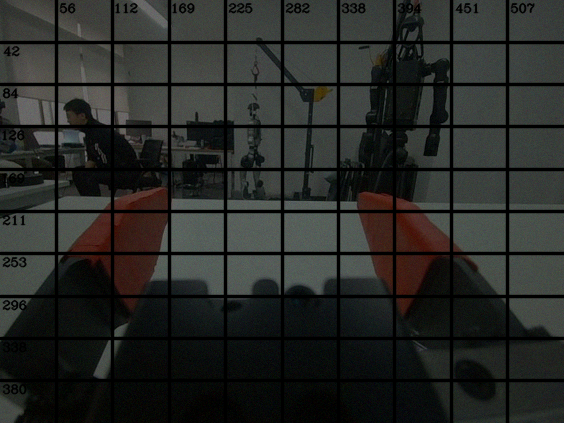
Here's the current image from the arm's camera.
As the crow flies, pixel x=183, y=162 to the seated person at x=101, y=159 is 1.31 m.
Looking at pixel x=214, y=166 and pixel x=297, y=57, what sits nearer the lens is pixel x=297, y=57.
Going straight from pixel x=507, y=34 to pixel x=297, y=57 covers 1.84 m.
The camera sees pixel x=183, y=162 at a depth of 3.65 m.
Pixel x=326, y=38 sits 2.70 m from the camera.
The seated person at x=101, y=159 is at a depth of 2.41 m.
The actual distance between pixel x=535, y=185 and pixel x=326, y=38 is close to 2.46 m.
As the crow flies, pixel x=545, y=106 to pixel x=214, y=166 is 3.54 m.
